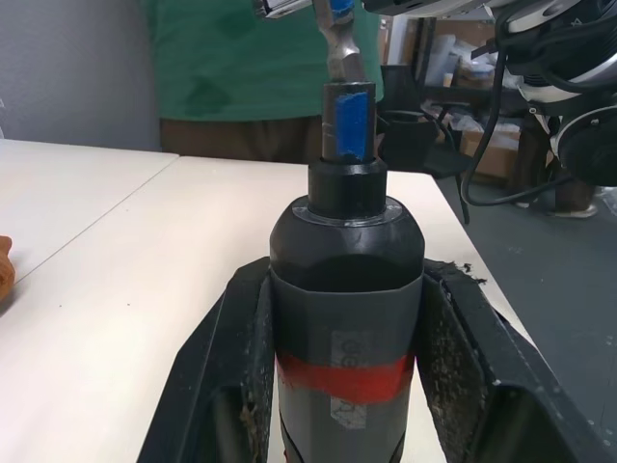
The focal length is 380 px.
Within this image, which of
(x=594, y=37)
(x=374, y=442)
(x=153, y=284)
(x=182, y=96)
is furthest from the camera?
(x=182, y=96)

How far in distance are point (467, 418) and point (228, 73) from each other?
57.3cm

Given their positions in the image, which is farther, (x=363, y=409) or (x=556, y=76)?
(x=556, y=76)

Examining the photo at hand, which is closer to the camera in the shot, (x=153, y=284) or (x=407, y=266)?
(x=407, y=266)

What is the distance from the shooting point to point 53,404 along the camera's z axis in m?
0.206

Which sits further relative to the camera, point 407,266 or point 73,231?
point 73,231

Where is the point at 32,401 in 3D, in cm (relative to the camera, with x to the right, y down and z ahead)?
(-15.3, 9.3, 20.7)

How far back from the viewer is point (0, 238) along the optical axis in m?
0.280

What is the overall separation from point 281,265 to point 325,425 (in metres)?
0.037

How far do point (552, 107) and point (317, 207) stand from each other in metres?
0.264

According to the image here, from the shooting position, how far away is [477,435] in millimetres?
60

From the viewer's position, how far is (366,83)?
0.231ft

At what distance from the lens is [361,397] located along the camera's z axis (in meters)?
0.078

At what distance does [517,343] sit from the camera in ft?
0.201

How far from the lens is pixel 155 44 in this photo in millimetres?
575

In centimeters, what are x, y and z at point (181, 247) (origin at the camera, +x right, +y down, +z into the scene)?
(-11.9, 1.3, 35.8)

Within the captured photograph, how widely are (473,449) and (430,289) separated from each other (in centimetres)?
2.9

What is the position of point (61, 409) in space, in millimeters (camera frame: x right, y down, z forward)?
(-134, 96, 204)

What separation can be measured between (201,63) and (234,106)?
7.6 centimetres

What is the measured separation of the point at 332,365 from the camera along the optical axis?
76 millimetres

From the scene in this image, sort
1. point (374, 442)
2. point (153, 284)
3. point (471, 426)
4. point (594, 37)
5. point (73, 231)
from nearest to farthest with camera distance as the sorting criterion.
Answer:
point (471, 426) < point (374, 442) < point (594, 37) < point (153, 284) < point (73, 231)

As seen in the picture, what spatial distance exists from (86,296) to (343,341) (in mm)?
278

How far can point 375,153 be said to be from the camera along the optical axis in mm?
78
